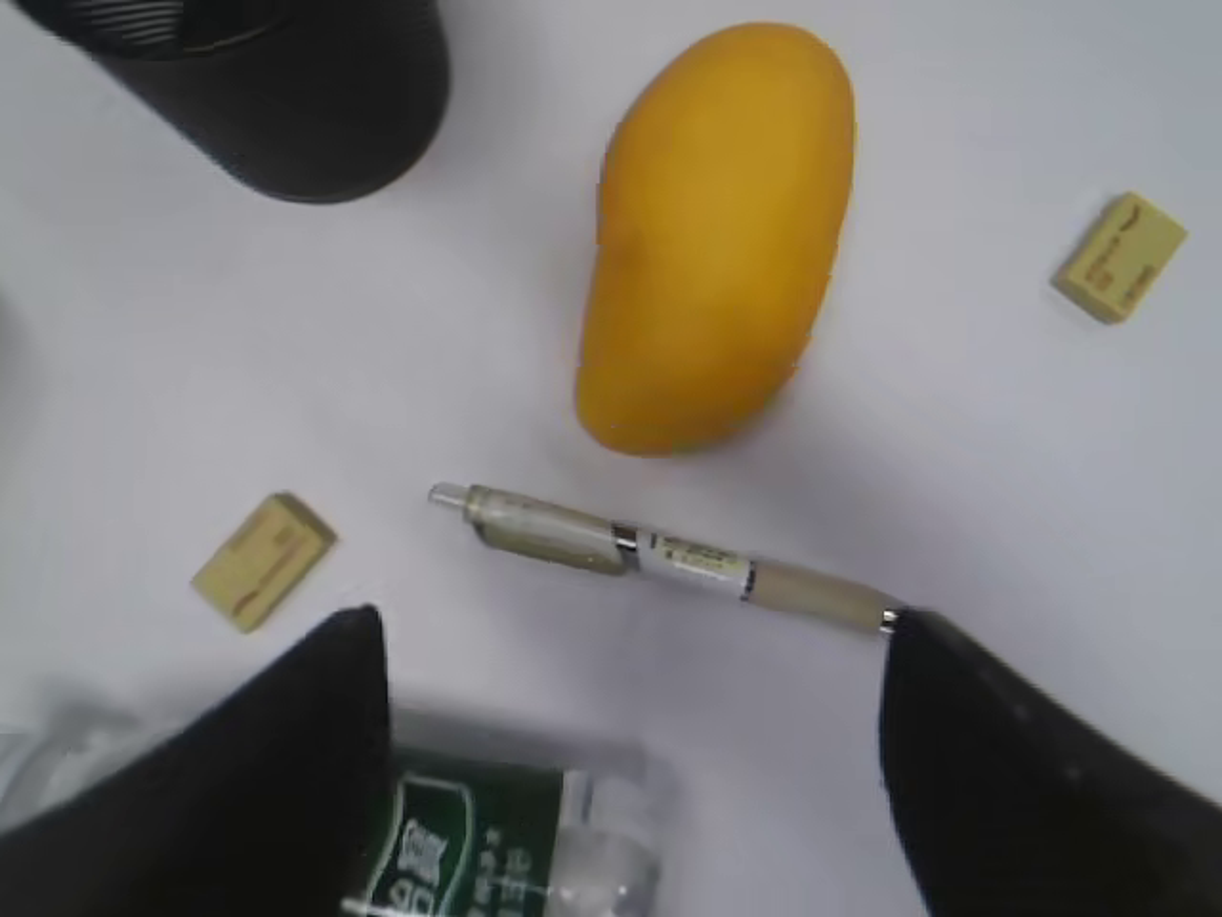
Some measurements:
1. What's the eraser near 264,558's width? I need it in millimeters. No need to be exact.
22 millimeters
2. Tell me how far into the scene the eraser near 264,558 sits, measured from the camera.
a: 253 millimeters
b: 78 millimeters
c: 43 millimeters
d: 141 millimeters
a
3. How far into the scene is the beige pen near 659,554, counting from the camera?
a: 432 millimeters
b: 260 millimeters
b
